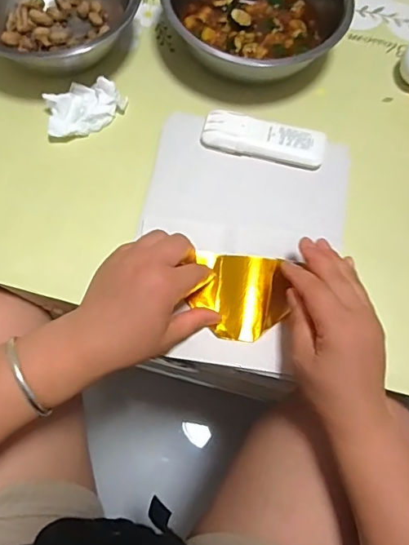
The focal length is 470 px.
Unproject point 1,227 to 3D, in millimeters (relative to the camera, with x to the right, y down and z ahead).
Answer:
(-198, -44, 455)

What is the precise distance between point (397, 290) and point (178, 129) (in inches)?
10.99

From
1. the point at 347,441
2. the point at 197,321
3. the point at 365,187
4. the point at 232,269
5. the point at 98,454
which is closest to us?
the point at 347,441

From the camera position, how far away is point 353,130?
1.738 feet

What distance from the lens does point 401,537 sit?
0.334 m

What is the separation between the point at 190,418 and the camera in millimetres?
875

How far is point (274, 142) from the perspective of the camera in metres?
0.484

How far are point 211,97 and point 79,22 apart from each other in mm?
188

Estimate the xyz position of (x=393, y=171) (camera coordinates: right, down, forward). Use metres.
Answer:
(0.204, -0.109, 0.512)

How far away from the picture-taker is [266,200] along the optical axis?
1.546ft

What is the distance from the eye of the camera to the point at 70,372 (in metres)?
0.350

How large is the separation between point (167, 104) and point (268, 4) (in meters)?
0.179

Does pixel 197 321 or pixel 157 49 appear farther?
pixel 157 49

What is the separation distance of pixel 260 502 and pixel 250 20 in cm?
50.6

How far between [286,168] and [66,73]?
0.834 ft

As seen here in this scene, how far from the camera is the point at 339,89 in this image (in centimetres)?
54.3

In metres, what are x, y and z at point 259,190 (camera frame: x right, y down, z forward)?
(0.055, -0.083, 0.475)

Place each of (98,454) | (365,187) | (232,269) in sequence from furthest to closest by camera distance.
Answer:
(98,454), (365,187), (232,269)

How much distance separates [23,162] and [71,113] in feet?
0.247

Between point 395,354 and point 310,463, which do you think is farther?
point 395,354

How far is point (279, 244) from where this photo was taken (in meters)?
0.450

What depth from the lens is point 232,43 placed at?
531 millimetres

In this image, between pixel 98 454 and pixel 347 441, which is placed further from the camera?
pixel 98 454
